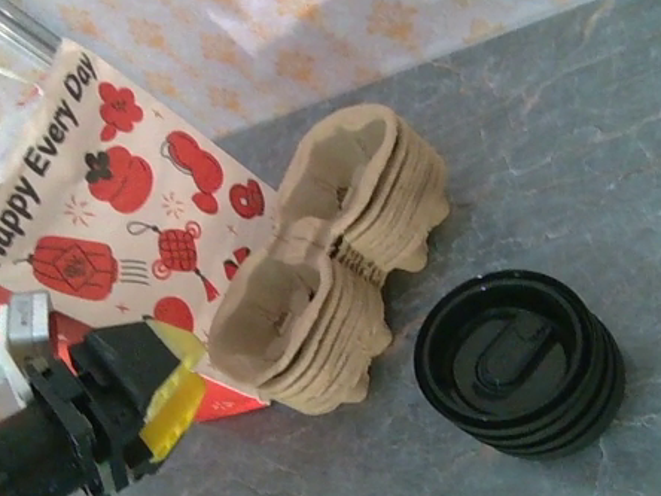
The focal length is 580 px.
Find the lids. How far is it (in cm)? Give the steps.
Position in the image: (520, 364)
Edge pixels: (448, 293), (594, 440)
Apparent size = sqrt((594 - 448)^2 + (440 - 293)^2) = 207 px
True size: about 10.3 cm
Depth = focal length * true size / apparent size = 580 * 10.3 / 207 = 28.9 cm
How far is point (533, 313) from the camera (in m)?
0.31
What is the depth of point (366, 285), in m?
0.39
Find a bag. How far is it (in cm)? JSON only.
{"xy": [97, 210], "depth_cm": 42.7}
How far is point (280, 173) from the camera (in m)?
0.66
